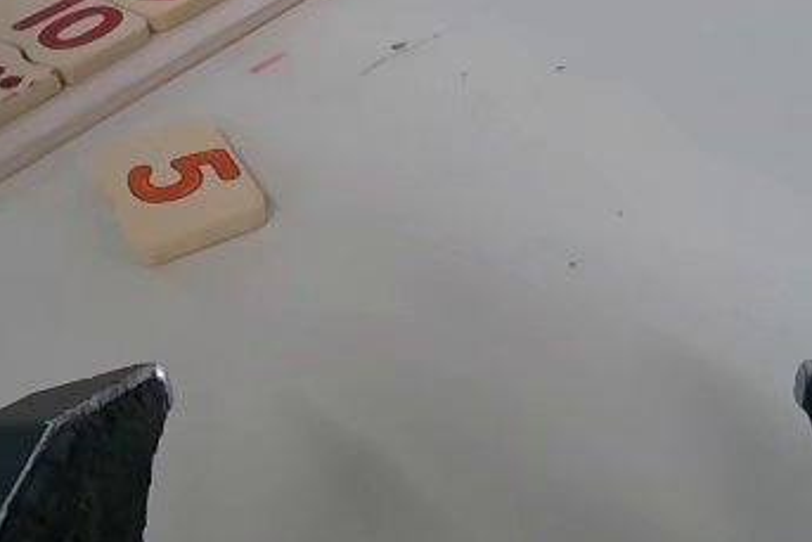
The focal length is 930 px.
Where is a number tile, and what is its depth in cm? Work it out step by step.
Position in the image: (176, 185)
Opposite edges: (114, 212), (241, 167)
Apparent span = sqrt((241 - 114)**2 + (212 - 167)**2) = 135 px
True span ~ 2.6 cm
Distance from the camera = focal length * true span / apparent span = 930 * 2.6 / 135 = 17.9 cm
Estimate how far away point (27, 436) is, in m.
0.072
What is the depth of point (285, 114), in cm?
20.4
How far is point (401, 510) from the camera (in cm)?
13.6
